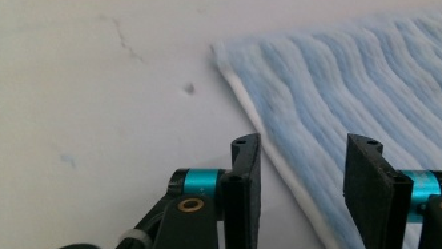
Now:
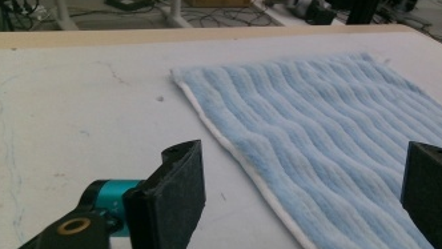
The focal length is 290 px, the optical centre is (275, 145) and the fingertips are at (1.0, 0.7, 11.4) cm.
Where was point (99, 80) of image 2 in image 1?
[99, 52]
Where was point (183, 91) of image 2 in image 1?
[231, 87]
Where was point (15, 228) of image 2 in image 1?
out of view
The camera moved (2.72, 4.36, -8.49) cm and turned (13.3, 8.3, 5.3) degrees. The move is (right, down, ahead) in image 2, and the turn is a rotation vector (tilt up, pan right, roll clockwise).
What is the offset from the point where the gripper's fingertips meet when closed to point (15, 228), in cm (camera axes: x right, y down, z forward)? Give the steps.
In image 1: out of view, so can't triangulate
Estimated depth ≈ 12.9 cm
Right of the camera = (x − centre x) × depth / focal length = (15 − 275) × 12.9 / 290 = -11.6 cm
Down from the camera = (y − centre y) × depth / focal length = (228 − 145) × 12.9 / 290 = 3.7 cm
Offset = (right, down, depth) − fingertips = (-11.6, 3.7, 12.9) − (1.0, 0.7, 11.4) = (-12.6, 3.0, 1.5) cm
If I closed now, would that point be between the fingertips? no
